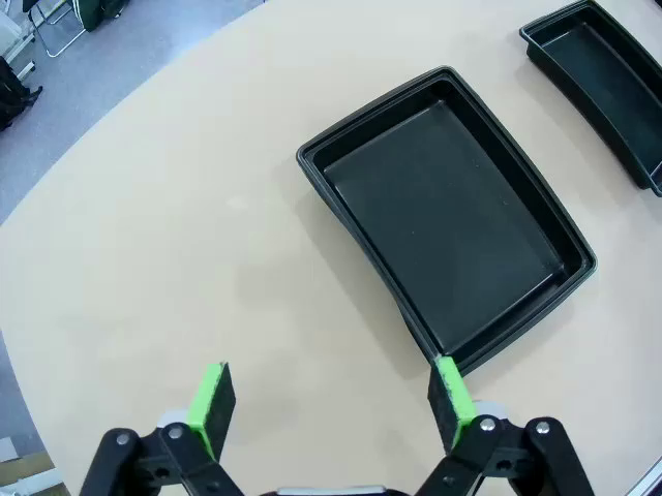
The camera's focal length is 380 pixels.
Question: I'd like the distance from the camera to the spot at (269, 34). Measure in centimeters. Roughly is fine.
Answer: 31 cm

Question: Compute the depth of the spot at (68, 24) in camera coordinates. Measure in centimeters. Roughly is fine.
Answer: 160 cm

Question: How much is the distance from the spot at (68, 24) to the spot at (452, 228)? Measure in centimeters. Roughly is fine.
Answer: 262 cm

Question: Checking: how far is the spot at (452, 228) from my camera right now? Measure in centimeters. Roughly is fine.
Answer: 26 cm

